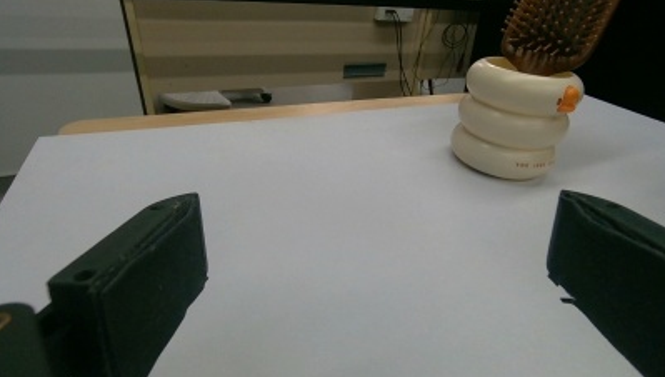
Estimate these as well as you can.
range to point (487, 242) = 0.263 m
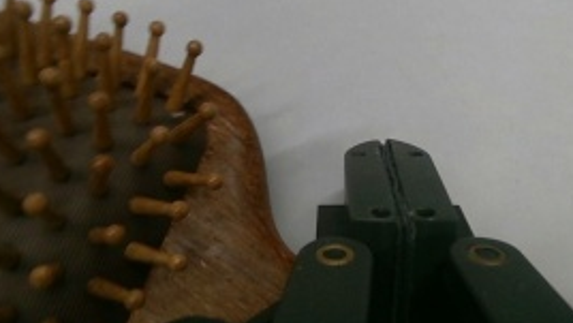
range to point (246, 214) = 0.081 m
